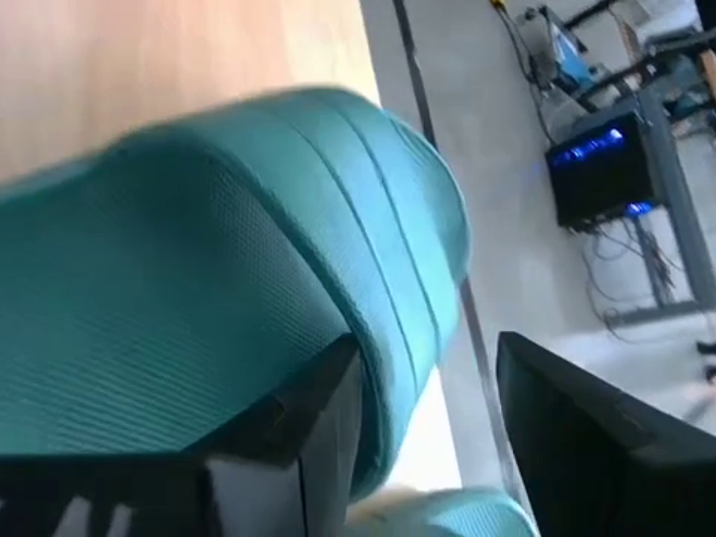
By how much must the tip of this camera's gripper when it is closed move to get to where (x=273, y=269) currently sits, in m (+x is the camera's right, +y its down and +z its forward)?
(-0.044, -0.018, 0.040)

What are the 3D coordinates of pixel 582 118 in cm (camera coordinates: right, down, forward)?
(137.0, -91.4, 284.0)

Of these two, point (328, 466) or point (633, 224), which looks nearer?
point (328, 466)

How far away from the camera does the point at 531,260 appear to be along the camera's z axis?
2325mm

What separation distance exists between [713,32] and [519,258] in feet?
5.566

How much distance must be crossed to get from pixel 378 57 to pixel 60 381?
1990mm

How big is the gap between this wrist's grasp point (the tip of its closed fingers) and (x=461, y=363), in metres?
1.728

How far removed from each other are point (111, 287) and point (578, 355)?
8.509ft

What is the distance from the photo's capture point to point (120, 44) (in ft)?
0.558

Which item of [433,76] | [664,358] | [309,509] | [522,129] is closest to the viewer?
[309,509]

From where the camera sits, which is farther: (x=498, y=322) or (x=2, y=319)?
(x=498, y=322)

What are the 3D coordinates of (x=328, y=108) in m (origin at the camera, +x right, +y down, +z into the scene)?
(-0.008, -0.048, 0.144)

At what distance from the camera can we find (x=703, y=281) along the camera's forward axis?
7.664 ft

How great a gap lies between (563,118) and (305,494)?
335.6cm

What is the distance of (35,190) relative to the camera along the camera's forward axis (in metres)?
0.145

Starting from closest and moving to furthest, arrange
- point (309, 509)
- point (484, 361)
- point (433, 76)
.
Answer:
point (309, 509) < point (484, 361) < point (433, 76)

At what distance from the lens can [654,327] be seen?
3225 millimetres

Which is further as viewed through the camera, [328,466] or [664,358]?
[664,358]

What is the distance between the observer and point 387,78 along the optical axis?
1.924 m

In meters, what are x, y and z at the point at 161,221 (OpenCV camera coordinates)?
(-0.061, -0.015, 0.155)

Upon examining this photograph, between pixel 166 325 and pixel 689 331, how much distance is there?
4605 millimetres

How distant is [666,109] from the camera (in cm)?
263.4

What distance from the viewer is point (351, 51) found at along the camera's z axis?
0.833 feet

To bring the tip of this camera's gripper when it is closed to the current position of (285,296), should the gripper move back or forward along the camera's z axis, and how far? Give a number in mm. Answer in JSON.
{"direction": "forward", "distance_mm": 40}

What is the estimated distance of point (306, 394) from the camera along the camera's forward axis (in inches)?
2.88

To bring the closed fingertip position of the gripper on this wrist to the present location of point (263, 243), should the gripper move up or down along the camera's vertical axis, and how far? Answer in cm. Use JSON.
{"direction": "up", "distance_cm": 2.6}

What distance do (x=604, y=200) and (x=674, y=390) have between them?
5.573 feet
